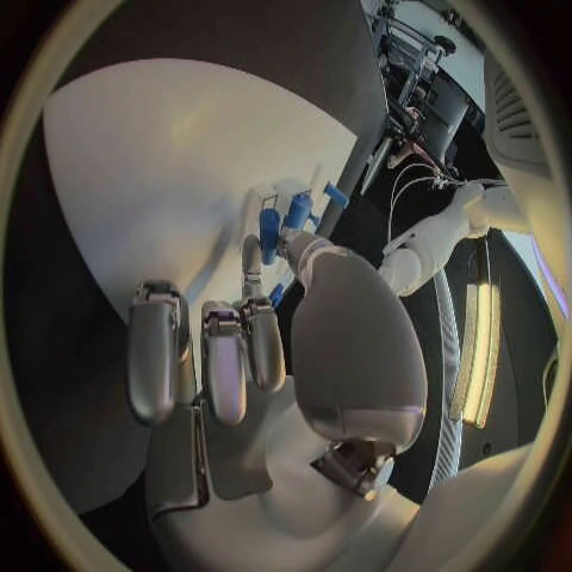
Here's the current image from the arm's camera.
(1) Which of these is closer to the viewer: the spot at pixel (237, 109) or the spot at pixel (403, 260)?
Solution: In the comparison between the spot at pixel (237, 109) and the spot at pixel (403, 260), the closer to the camera is the spot at pixel (237, 109).
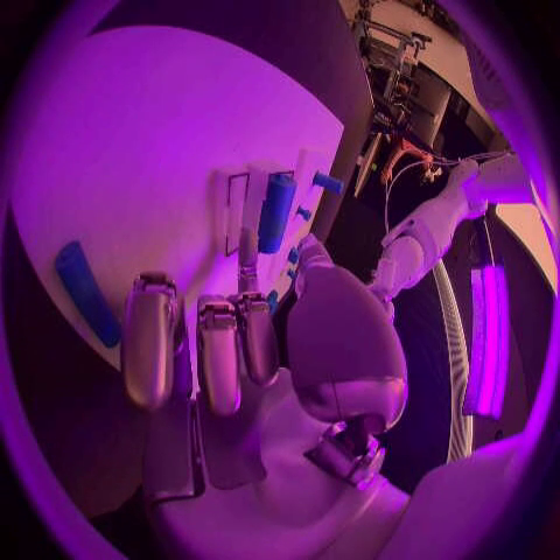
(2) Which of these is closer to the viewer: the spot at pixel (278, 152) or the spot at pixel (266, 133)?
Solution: In the comparison between the spot at pixel (278, 152) and the spot at pixel (266, 133), the closer to the camera is the spot at pixel (266, 133).
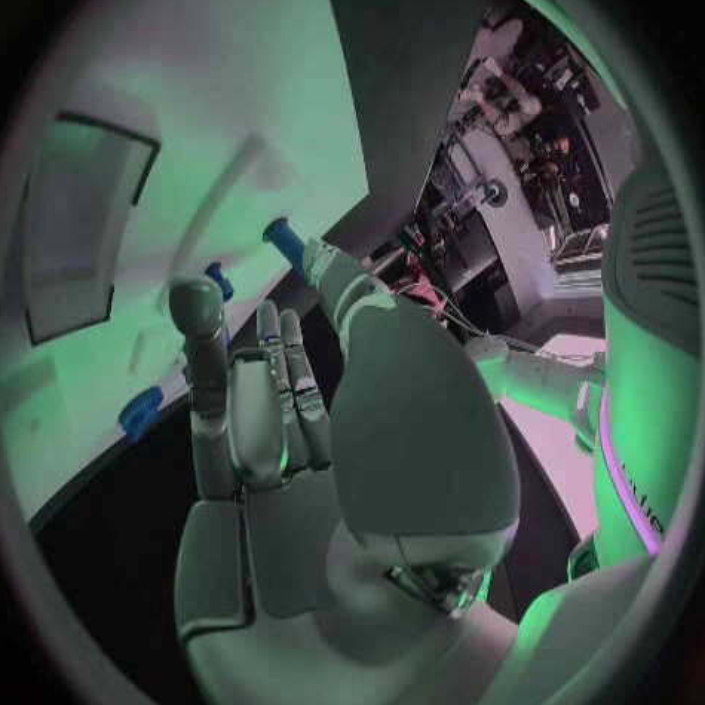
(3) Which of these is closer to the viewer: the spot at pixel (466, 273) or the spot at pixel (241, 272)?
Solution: In the comparison between the spot at pixel (466, 273) and the spot at pixel (241, 272), the closer to the camera is the spot at pixel (241, 272).
